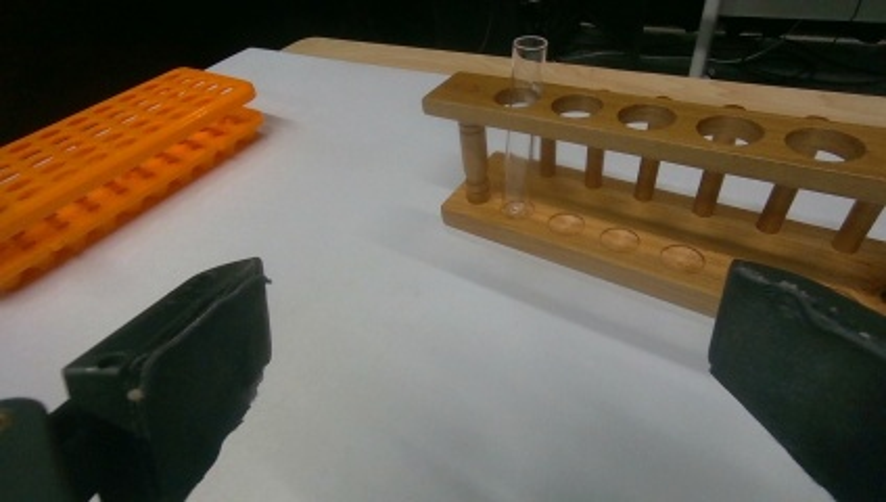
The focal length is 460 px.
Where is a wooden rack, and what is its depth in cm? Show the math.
Pixel: (650, 237)
Opposite edges: (643, 292), (666, 98)
Apparent size = √((666 - 643)² + (292 - 98)²) = 195 px
Physical size ≈ 9.0 cm
Distance from the camera = focal length × physical size / apparent size = 460 × 9.0 / 195 = 21.2 cm
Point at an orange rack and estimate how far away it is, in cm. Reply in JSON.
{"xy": [86, 172], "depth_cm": 31.1}
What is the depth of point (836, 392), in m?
0.064
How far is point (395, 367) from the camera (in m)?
0.217
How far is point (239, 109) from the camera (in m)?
0.405
